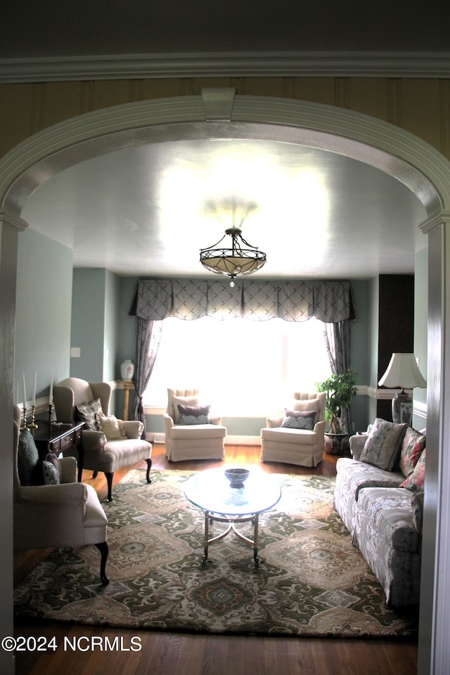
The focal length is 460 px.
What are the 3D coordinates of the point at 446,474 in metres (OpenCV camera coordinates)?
(0.84, 0.52, 1.75)

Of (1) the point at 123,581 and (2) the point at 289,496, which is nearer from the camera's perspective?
(1) the point at 123,581

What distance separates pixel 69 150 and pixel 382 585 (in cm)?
309

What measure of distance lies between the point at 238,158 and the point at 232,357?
199 inches

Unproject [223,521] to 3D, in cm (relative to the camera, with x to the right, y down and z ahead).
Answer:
(-1, 136, 343)

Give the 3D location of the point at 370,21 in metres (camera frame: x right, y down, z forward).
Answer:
(0.51, -1.10, 1.61)

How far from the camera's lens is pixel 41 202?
3.57 meters

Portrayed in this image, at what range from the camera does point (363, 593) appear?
2.98 meters

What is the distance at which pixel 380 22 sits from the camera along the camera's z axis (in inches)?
63.9

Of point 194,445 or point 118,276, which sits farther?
point 118,276

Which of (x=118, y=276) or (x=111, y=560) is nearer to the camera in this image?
(x=111, y=560)

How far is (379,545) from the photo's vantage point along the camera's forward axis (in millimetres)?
3016

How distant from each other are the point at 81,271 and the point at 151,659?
532 cm

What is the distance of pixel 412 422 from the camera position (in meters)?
4.95

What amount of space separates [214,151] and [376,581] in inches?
117

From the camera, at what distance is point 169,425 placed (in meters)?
6.23

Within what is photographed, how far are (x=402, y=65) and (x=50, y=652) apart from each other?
3191mm

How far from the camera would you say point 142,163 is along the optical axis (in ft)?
9.07

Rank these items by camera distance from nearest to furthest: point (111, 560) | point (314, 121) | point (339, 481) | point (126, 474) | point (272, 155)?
point (314, 121)
point (272, 155)
point (111, 560)
point (339, 481)
point (126, 474)

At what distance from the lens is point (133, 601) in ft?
9.29

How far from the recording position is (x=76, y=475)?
450cm

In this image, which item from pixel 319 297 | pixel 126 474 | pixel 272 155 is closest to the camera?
pixel 272 155

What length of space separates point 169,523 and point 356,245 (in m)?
3.27
